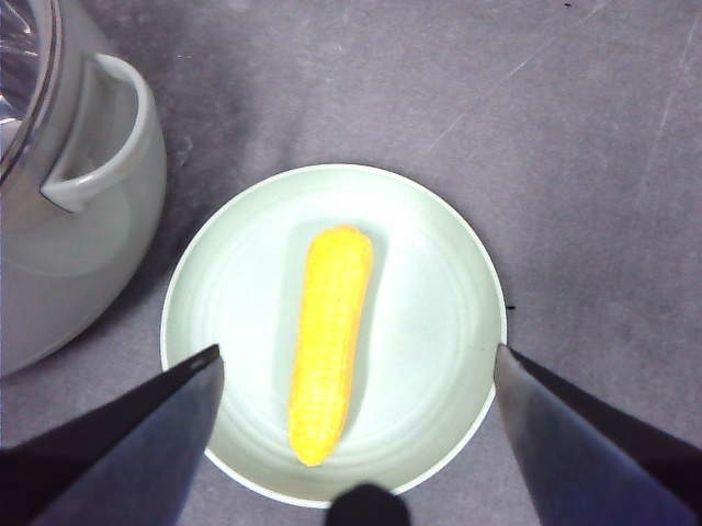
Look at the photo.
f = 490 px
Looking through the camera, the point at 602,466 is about 85 mm away.
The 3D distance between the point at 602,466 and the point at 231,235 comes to 266 mm.
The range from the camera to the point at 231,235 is 315 mm.
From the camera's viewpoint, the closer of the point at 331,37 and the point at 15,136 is the point at 15,136.
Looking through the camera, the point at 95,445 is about 80 mm away.
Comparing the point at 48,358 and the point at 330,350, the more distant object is the point at 48,358.
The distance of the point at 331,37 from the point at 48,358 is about 298 mm.
